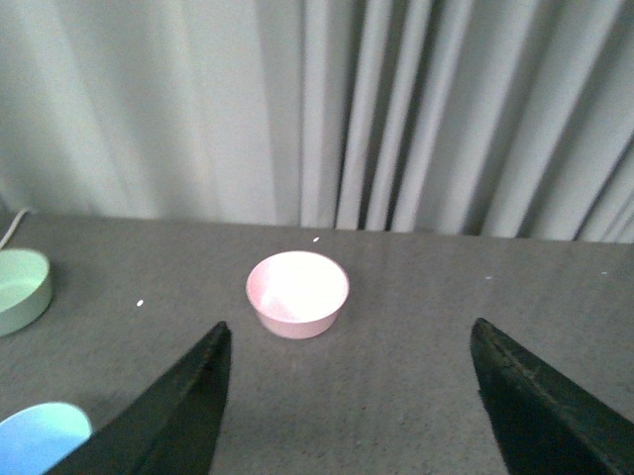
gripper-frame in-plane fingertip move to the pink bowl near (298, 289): 34 millimeters left, 247 millimeters down
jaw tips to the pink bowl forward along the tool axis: 347 millimeters
